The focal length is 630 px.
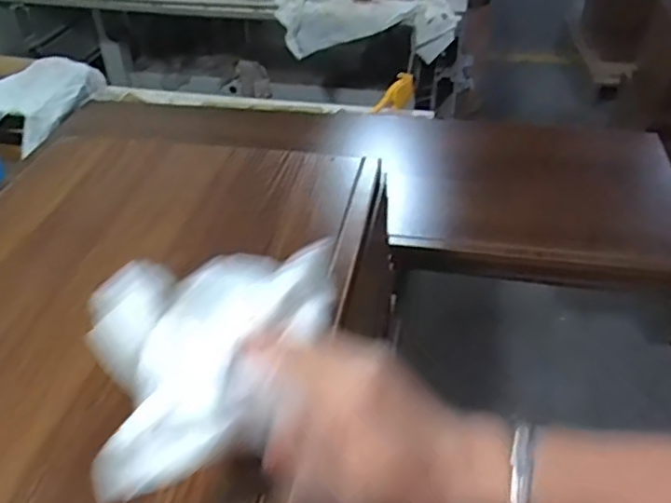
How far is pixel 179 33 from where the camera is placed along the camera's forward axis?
7.689ft

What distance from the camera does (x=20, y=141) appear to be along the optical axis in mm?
1066

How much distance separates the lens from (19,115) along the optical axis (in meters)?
1.052

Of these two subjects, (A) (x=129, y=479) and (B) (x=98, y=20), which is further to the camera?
(B) (x=98, y=20)

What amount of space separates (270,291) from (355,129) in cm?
70.8

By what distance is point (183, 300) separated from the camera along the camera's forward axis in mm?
416

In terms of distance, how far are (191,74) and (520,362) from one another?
60.14 inches

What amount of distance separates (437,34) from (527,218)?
0.779 m

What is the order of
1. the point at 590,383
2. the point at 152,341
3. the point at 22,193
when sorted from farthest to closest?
the point at 590,383
the point at 22,193
the point at 152,341

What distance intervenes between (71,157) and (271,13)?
1193 millimetres

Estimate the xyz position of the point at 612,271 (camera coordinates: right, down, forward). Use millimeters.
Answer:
(342, 25, 774)

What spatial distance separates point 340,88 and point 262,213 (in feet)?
5.540

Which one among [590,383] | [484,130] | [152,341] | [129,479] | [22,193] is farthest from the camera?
[590,383]

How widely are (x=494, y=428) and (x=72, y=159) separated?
478mm

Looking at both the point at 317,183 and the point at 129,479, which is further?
the point at 317,183

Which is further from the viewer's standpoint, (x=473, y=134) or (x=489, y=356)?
(x=489, y=356)

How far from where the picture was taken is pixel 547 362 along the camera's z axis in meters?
2.006

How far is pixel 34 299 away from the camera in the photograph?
47.2 cm

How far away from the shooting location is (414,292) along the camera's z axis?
2006mm

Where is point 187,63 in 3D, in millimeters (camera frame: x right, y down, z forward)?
(-534, -679, 2267)

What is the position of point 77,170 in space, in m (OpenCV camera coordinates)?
(-0.248, -0.077, 0.602)

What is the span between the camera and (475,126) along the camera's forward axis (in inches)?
40.81

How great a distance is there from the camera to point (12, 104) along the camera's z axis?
1.083 metres
